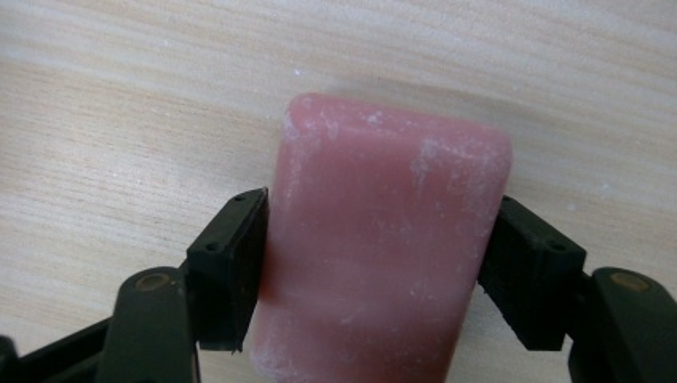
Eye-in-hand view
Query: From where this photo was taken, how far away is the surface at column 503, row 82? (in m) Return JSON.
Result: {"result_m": 0.096}
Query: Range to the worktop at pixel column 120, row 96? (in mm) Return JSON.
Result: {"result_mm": 108}
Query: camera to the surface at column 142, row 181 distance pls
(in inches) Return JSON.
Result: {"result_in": 4.5}
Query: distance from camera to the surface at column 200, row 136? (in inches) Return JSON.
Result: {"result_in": 4.3}
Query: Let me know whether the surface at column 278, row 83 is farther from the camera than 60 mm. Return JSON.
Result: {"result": true}
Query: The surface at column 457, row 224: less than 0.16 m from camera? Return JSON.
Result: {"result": true}
